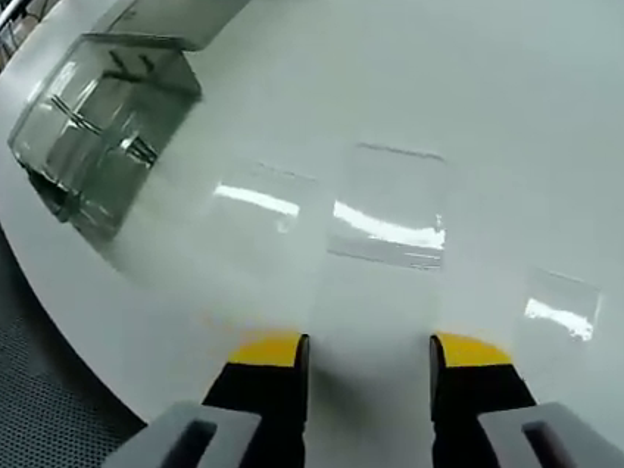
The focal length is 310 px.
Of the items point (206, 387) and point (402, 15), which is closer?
point (206, 387)

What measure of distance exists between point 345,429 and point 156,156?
0.18 metres

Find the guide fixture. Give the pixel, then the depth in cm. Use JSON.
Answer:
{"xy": [97, 121], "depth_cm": 19.5}

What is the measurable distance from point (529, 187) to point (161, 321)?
7.92 inches

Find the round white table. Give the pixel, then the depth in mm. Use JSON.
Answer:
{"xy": [526, 31], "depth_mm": 159}

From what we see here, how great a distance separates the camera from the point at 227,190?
15.6 cm

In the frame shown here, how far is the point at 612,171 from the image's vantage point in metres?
0.12

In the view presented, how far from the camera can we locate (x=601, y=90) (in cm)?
13.5

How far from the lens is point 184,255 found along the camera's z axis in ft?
0.49

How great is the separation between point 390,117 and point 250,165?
79 mm

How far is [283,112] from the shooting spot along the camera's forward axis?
16.4cm

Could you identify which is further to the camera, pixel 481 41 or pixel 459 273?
pixel 481 41

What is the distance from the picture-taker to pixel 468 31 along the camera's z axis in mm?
164

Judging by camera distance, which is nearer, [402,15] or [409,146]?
[409,146]

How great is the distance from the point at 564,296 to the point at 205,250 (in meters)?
0.18

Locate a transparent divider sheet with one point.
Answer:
[390, 205]

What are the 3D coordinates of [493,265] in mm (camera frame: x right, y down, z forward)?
(82, 16, 123)

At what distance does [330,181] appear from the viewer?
0.486 feet

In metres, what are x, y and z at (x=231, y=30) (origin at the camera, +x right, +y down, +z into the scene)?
(-0.069, -0.155, 0.199)

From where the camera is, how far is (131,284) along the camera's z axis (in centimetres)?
15.1
